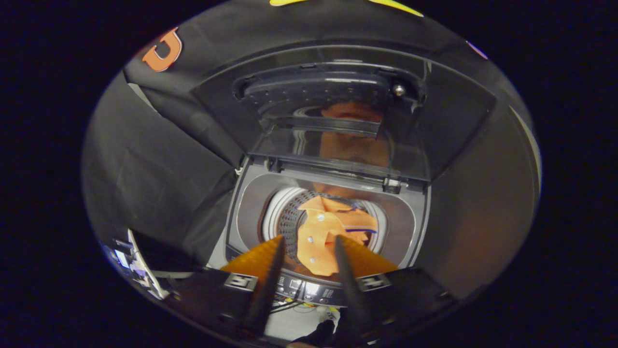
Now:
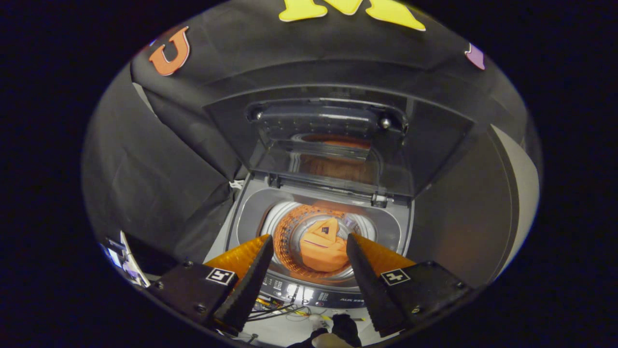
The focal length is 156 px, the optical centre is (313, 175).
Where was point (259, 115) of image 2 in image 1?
[247, 90]
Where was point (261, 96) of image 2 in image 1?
[249, 70]
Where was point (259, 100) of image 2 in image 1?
[248, 73]
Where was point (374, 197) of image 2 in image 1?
[386, 181]
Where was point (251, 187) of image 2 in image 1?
[250, 173]
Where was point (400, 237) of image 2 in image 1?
[414, 227]
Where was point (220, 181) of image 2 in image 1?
[226, 169]
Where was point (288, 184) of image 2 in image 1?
[290, 168]
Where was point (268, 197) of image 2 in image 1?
[269, 183]
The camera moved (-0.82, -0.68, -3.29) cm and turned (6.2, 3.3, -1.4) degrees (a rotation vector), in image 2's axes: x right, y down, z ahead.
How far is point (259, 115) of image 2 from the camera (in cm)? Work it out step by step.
Match in image 1: (247, 90)
Lens distortion: too large to triangulate
Depth by eye ≈ 18.0 cm
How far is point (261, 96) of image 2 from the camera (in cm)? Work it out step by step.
Match in image 1: (249, 70)
Lens distortion: too large to triangulate
Depth by eye ≈ 15.4 cm
